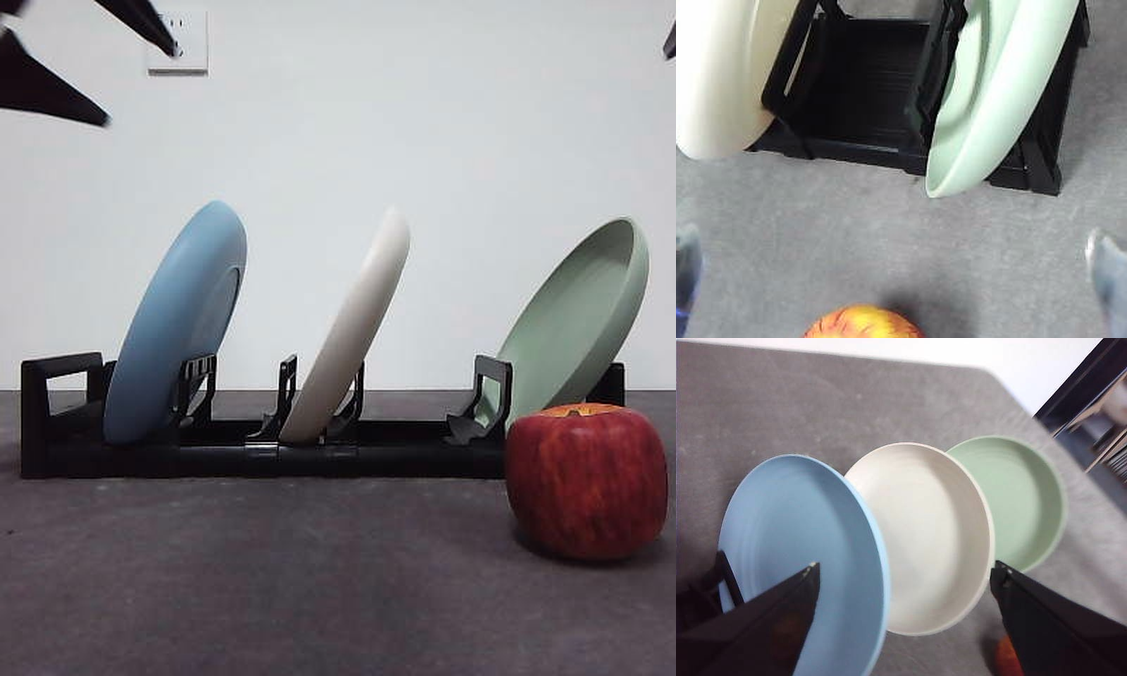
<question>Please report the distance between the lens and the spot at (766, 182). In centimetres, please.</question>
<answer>It's about 43.3 cm away.</answer>
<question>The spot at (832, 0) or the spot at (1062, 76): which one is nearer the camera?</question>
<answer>The spot at (1062, 76), by the look of it.</answer>
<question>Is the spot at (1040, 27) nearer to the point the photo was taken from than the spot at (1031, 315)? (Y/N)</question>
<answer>Y.</answer>
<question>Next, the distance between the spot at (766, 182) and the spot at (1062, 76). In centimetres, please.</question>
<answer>Best guess: 22.4 cm.</answer>
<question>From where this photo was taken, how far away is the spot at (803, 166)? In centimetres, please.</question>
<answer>Estimated at 42.7 cm.</answer>
